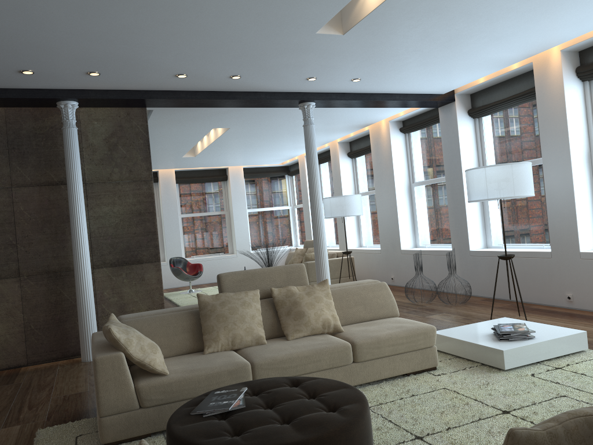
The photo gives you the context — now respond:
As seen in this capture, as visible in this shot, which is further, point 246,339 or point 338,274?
point 338,274

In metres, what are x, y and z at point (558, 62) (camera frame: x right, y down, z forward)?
(3.03, -1.84, 5.94)

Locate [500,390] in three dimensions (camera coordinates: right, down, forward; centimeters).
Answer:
(140, 116, 354)

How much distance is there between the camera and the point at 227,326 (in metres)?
3.89

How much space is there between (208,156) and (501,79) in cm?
653

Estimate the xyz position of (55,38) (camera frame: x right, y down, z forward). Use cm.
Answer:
(-198, -151, 422)

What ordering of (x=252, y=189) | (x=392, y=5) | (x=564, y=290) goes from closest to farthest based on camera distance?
(x=392, y=5) → (x=564, y=290) → (x=252, y=189)

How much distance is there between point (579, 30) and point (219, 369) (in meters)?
4.87

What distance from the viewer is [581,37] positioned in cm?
564

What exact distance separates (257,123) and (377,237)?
3.73m

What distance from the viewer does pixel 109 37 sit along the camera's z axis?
4.30 m

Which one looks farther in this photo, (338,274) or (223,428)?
(338,274)

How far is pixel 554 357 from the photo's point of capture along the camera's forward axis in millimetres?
4162

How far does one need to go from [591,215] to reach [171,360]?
5.01m

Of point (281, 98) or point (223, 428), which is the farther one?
point (281, 98)

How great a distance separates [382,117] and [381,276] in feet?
10.0

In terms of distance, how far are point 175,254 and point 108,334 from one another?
9.99 m

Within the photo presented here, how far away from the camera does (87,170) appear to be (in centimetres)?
604

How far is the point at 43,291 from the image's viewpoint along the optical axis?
581cm

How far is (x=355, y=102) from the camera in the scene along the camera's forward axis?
7.06 m

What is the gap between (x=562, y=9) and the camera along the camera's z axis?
4.63m

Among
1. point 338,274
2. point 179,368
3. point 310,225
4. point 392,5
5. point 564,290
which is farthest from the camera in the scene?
point 310,225

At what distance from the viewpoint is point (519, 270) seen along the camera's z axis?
22.1ft
